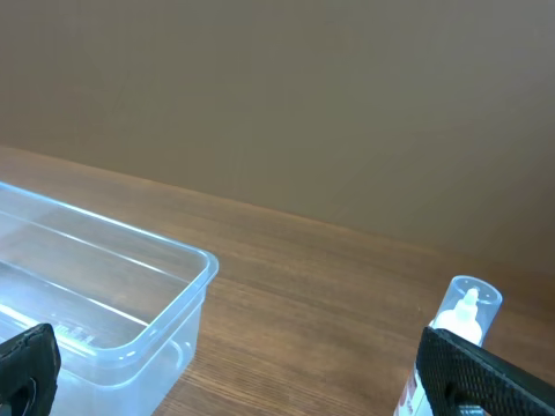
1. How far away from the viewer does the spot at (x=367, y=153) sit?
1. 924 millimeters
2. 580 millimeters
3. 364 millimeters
2. 580 millimeters
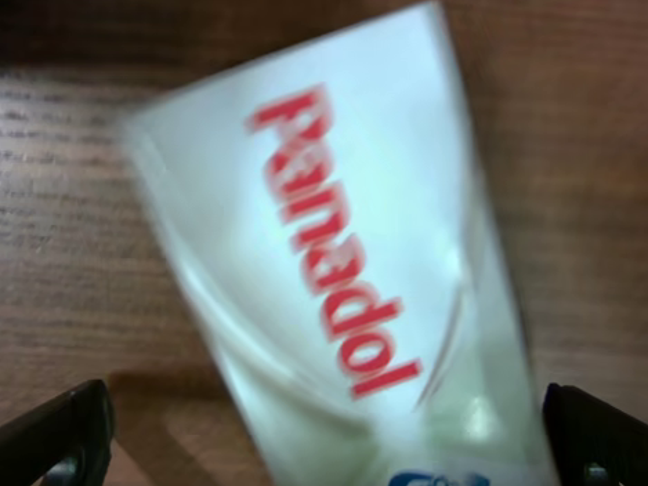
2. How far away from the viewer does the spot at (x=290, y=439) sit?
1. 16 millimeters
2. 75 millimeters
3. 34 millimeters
2. 75 millimeters
